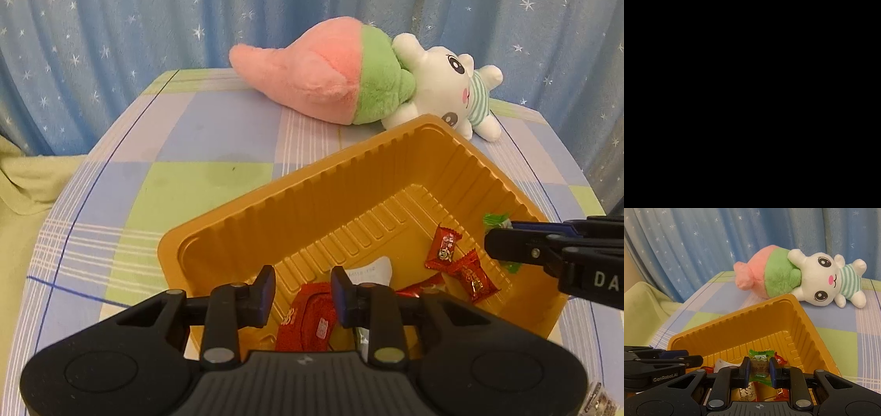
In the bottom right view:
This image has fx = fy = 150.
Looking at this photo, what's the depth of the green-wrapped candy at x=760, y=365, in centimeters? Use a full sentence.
The depth of the green-wrapped candy at x=760, y=365 is 13.0 centimeters.

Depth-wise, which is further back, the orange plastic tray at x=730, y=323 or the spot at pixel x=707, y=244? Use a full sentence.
Of the orange plastic tray at x=730, y=323 and the spot at pixel x=707, y=244, the one with the larger depth is the spot at pixel x=707, y=244.

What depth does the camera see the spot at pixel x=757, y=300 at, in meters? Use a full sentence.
The estimated depth of the spot at pixel x=757, y=300 from the camera is 0.413 meters.

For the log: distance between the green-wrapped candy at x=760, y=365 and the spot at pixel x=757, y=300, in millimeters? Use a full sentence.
As the crow flies, the green-wrapped candy at x=760, y=365 to the spot at pixel x=757, y=300 is 294 millimeters.

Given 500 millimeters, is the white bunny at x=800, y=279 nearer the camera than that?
yes

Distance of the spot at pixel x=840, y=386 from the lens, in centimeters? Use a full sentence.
The spot at pixel x=840, y=386 is at a depth of 6.5 centimeters.

